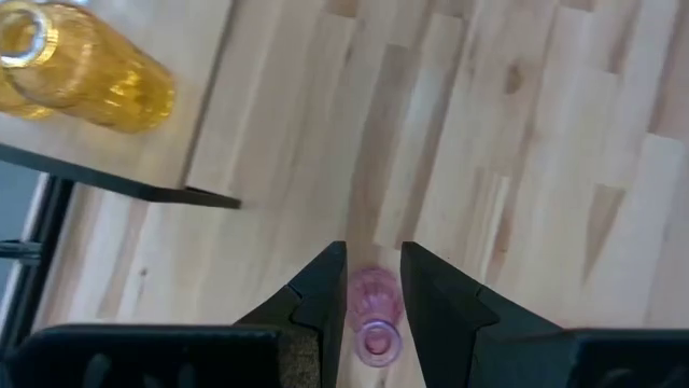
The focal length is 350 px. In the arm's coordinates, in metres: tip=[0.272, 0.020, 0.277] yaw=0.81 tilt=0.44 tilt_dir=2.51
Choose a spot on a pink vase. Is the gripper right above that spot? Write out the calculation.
Pink vase: pixel (374, 292)
Spot straight below the gripper: (372, 236)
Offset right in the image ≈ 0.001 m
Offset up in the image ≈ -0.059 m
Image right, in the arm's axes = (cos(yaw), sin(yaw)) = (cos(0.81), sin(0.81)) = (0.689, 0.724)
Image up, in the arm's axes = (-sin(yaw), cos(yaw)) = (-0.724, 0.689)
Move = offset right × image right + offset up × image up = 0.001 × (0.689, 0.724) + (-0.059) × (-0.724, 0.689) = (0.043, -0.040) m
New position = tip + move = (0.272, 0.020) + (0.043, -0.040) = (0.315, -0.020) m
Length of the move = √(0.043² + (-0.040)²) = 0.059 m
Lined up (within 0.02 m)? 0.059 ≥ 0.02, so no
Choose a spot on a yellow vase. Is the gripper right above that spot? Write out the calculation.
Yellow vase: pixel (82, 71)
Spot straight below the gripper: (372, 236)
Offset right in the image ≈ -0.158 m
Offset up in the image ≈ 0.094 m
Image right, in the arm's axes = (cos(yaw), sin(yaw)) = (cos(0.81), sin(0.81)) = (0.689, 0.724)
Image up, in the arm's axes = (-sin(yaw), cos(yaw)) = (-0.724, 0.689)
Move = offset right × image right + offset up × image up = -0.158 × (0.689, 0.724) + 0.094 × (-0.724, 0.689) = (-0.177, -0.050) m
New position = tip + move = (0.272, 0.020) + (-0.177, -0.050) = (0.095, -0.030) m
Length of the move = √((-0.177)² + (-0.050)²) = 0.184 m
Lined up (within 0.02 m)? 0.184 ≥ 0.02, so no
